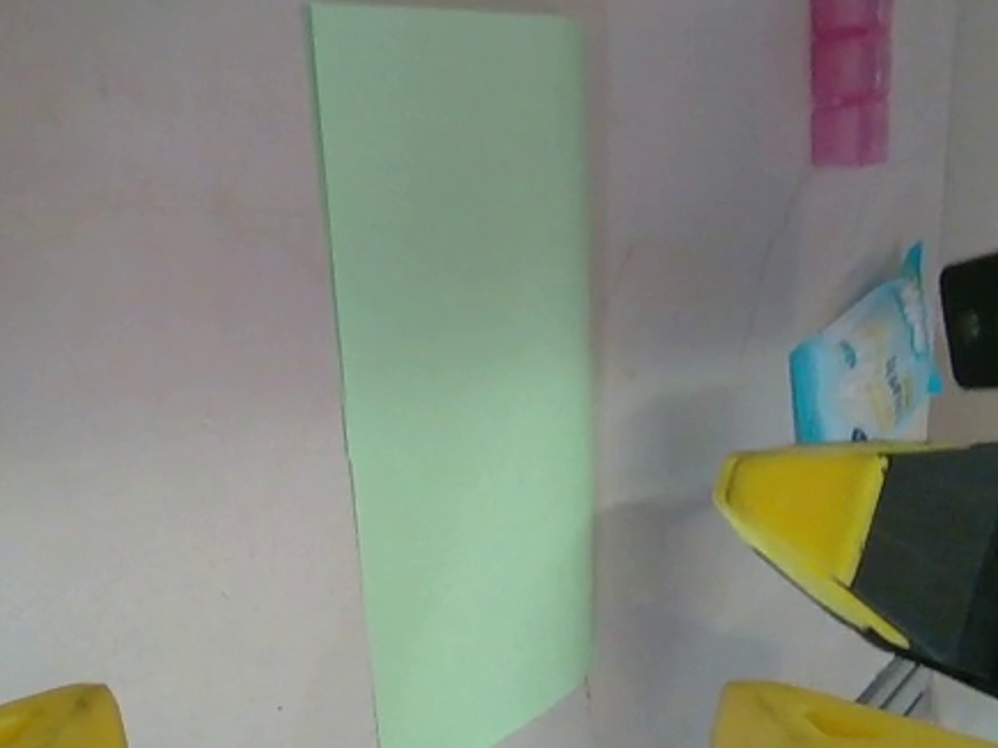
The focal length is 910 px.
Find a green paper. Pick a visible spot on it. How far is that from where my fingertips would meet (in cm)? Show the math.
Where the fingertips would meet: pixel (417, 729), depth: about 9.4 cm
Green paper: pixel (450, 108), depth: about 22.6 cm
Forward = object depth - fingertip depth = 22.6 - 9.4 = 13.2 cm
Right of the fingertips: about 1.0 cm
Down from the fingertips: about -10.6 cm
Total distance = sqrt(forward^2 + right^2 + down^2) = sqrt(13.2^2 + 1.0^2 + (-10.6)^2) = 17.0 cm
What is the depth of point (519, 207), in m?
0.250
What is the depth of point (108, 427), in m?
0.165
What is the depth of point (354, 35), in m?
0.200
